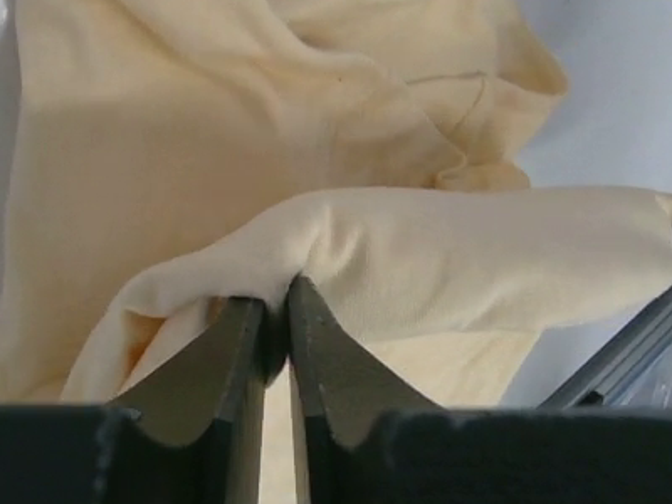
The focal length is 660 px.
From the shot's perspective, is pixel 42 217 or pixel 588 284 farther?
pixel 588 284

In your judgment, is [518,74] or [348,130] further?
[518,74]

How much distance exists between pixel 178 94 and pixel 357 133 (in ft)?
0.292

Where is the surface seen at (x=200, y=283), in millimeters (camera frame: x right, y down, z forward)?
(-27, 6, 128)

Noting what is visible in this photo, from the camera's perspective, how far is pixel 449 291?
0.574 ft

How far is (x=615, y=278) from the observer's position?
24.8cm

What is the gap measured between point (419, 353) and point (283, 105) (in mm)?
130

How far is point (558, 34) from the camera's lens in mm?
366

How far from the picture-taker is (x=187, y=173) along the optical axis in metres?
0.225

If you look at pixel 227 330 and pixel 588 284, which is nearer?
pixel 227 330

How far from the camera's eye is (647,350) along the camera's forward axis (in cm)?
73.8

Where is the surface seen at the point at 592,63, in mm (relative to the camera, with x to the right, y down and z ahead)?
(155, -115, 407)

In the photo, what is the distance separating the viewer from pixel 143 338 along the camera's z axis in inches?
5.48

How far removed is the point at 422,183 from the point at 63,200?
0.567ft

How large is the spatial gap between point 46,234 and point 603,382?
1.985ft

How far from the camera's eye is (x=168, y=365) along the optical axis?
0.093 meters

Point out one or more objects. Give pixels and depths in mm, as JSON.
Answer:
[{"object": "shirt", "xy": [212, 86], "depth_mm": 218}]

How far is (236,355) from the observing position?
0.096m
